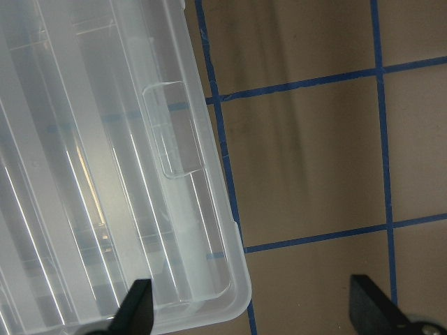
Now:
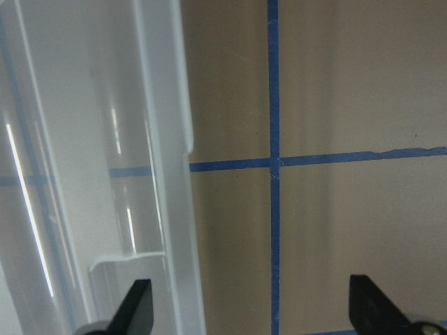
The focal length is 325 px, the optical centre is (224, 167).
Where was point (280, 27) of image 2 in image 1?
out of view
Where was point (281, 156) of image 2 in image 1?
[383, 66]
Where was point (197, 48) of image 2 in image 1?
out of view
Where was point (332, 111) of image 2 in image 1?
[418, 27]
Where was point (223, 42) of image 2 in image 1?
out of view
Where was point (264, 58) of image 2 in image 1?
out of view
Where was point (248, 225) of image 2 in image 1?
[363, 123]
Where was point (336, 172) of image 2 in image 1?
[426, 74]
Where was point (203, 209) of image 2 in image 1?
[329, 113]
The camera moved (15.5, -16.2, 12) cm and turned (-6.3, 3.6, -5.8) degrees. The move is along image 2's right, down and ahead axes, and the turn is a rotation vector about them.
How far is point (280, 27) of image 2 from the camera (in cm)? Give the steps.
Match in image 1: out of view, so can't triangulate
Depth by eye ~ 30.0 cm
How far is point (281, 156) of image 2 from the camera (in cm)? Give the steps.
Match in image 1: (383, 66)
Lens distortion: small
Corrected for the turn = (383, 66) rotated by (6.3, -3.6, 5.8) degrees = (375, 45)
Parallax in y = 45 - 156 = -111 px
Pixels from centre = 45 - 167 = -122 px
Depth = (focal length * move down - pixels from centre * move ahead) / parallax = (325 * (-16.2) - (-122) * 12) / (-111) = (-5265 - (-1464)) / (-111) = -3801 / (-111) = 34.2 cm
